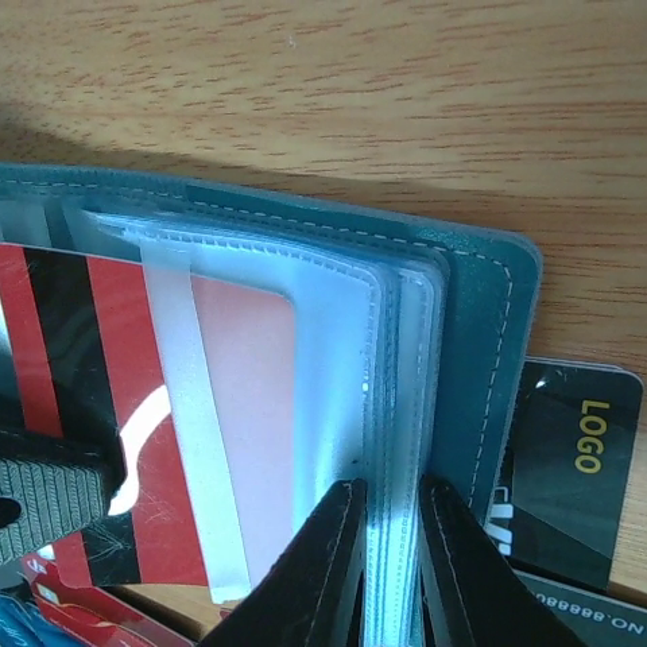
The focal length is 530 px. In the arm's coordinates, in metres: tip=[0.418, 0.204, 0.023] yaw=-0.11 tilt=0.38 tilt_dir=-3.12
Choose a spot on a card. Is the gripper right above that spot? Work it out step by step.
Card: at (566, 465)
Going straight down, the gripper lands at: (390, 507)
Offset right in the picture ≈ 0.028 m
Offset up in the picture ≈ 0.010 m
Picture right, in the arm's axes = (cos(yaw), sin(yaw)) = (cos(-0.11), sin(-0.11)) = (0.994, -0.110)
Picture up, in the arm's axes = (-sin(yaw), cos(yaw)) = (0.110, 0.994)
Move = offset right · picture right + offset up · picture up = 0.028 · (0.994, -0.110) + 0.010 · (0.110, 0.994) = (0.029, 0.007) m
Goal = tip + move = (0.418, 0.204) + (0.029, 0.007) = (0.447, 0.211) m
Length of the move = √(0.029² + 0.007²) = 0.030 m
Lined up (within 0.02 m)? 0.030 ≥ 0.02, so no
